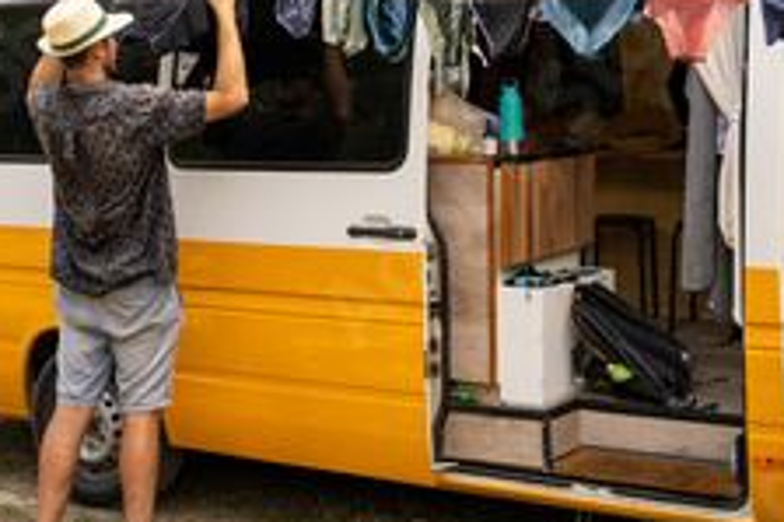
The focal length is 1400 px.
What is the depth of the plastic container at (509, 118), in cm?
547.7
